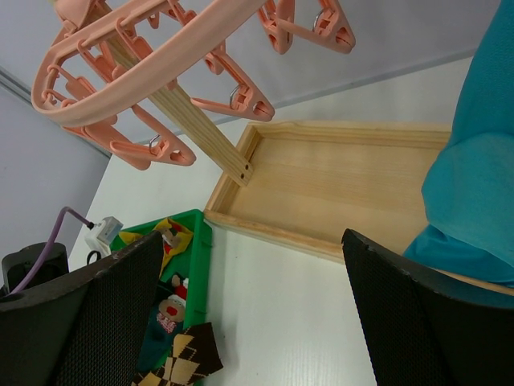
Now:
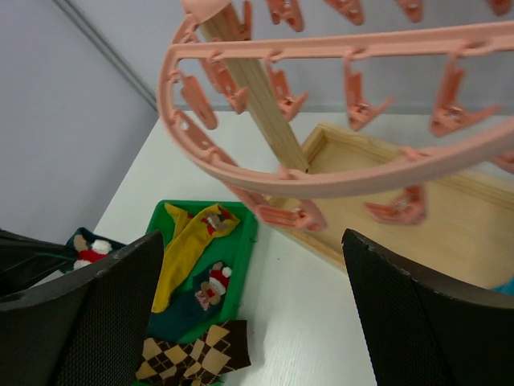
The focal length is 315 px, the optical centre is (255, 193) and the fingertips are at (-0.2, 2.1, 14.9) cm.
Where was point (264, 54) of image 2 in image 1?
[115, 23]
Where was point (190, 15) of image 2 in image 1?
[67, 22]
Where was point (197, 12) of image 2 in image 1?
[71, 16]
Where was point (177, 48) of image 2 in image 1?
[55, 49]
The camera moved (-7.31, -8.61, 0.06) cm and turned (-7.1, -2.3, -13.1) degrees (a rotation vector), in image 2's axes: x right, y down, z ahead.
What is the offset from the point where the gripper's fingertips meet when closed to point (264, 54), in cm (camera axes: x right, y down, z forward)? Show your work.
In image 1: (115, 23)
Lens distortion: small
With the camera's turn undone = (115, 23) rotated by (7.1, 2.3, 13.1) degrees = (168, -57)
Disparity in y = -57 − 54 = -111 px
Pixels from centre = -57 − 193 = -250 px
Depth = (focal length × move down − pixels from centre × move ahead) ÷ disparity = (315 × (-8.61) − (-250) × 0.06) ÷ (-111) = (-2712.15 − (-15)) ÷ (-111) = -2697.15 ÷ (-111) = 24.3 cm
Right of the camera = (x − centre x) × depth ÷ focal length = (264 − 255) × 24.3 ÷ 315 = 0.7 cm
Down from the camera = (y − centre y) × depth ÷ focal length = (54 − 193) × 24.3 ÷ 315 = -10.7 cm
Offset = (right, down, depth) − fingertips = (0.7, -10.7, 24.3) − (-0.2, 2.1, 14.9) = (0.9, -12.8, 9.4) cm
Between the fingers? no
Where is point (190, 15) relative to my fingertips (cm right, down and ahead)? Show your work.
In image 1: (67, 22)
Lens distortion: small
With the camera's turn undone = (67, 22) rotated by (7.1, 2.3, 13.1) degrees = (119, -69)
Disparity in y = -69 − 15 = -84 px
Pixels from centre = -69 − 193 = -262 px
Depth = (focal length × move down − pixels from centre × move ahead) ÷ disparity = (315 × (-8.61) − (-262) × 0.06) ÷ (-84) = (-2712.15 − (-15.72)) ÷ (-84) = -2696.43 ÷ (-84) = 32.1 cm
Right of the camera ≈ -6.7 cm
Down from the camera ≈ -18.4 cm
Offset = (right, down, depth) − fingertips = (-6.7, -18.4, 32.1) − (-0.2, 2.1, 14.9) = (-6.5, -20.5, 17.2) cm
Between the fingers? no
